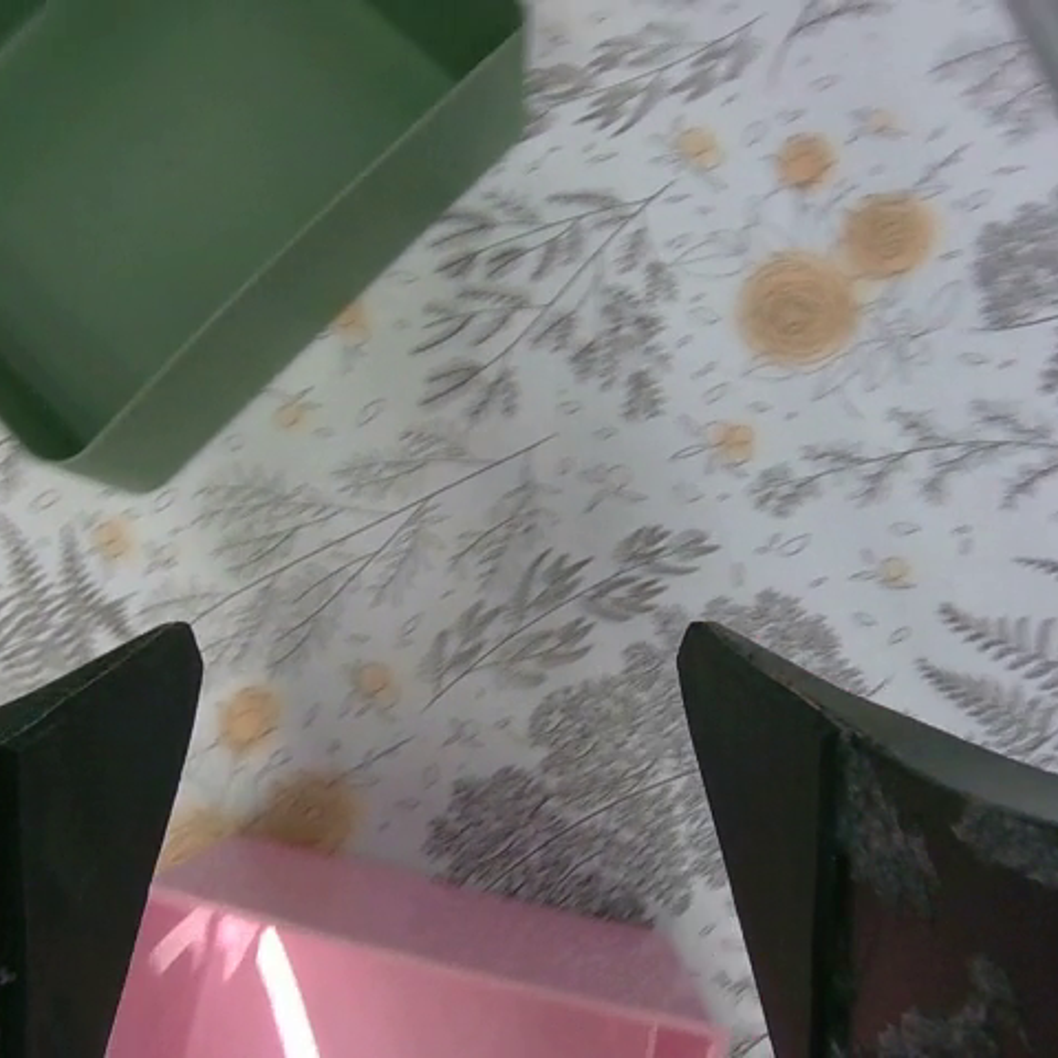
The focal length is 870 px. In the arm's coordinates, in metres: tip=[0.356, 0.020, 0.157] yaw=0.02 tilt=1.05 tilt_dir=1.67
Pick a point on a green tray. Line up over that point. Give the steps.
Green tray: pixel (122, 203)
Going straight down, the gripper lands at: (498, 668)
Error right in the image: about -0.139 m
Error up in the image: about 0.175 m
Image right, in the arm's axes = (cos(yaw), sin(yaw)) = (cos(0.02), sin(0.02)) = (1.000, 0.020)
Image up, in the arm's axes = (-sin(yaw), cos(yaw)) = (-0.020, 1.000)
Move = error right * image right + error up * image up = -0.139 * (1.000, 0.020) + 0.175 * (-0.020, 1.000) = (-0.143, 0.172) m
Goal = tip + move = (0.356, 0.020) + (-0.143, 0.172) = (0.213, 0.192) m
Length of the move = sqrt((-0.143)^2 + 0.172^2) = 0.224 m
Lined up before the move (within 0.02 m)? 0.224 >= 0.02, so no
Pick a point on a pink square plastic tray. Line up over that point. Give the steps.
Pink square plastic tray: pixel (274, 953)
Going straight down, the gripper lands at: (498, 668)
Error right in the image: about -0.074 m
Error up in the image: about -0.092 m
Image right, in the arm's axes = (cos(yaw), sin(yaw)) = (cos(0.02), sin(0.02)) = (1.000, 0.020)
Image up, in the arm's axes = (-sin(yaw), cos(yaw)) = (-0.020, 1.000)
Move = error right * image right + error up * image up = -0.074 * (1.000, 0.020) + (-0.092) * (-0.020, 1.000) = (-0.072, -0.093) m
Goal = tip + move = (0.356, 0.020) + (-0.072, -0.093) = (0.284, -0.073) m
Length of the move = sqrt((-0.072)^2 + (-0.093)^2) = 0.118 m
Lined up before the move (within 0.02 m)? 0.118 >= 0.02, so no
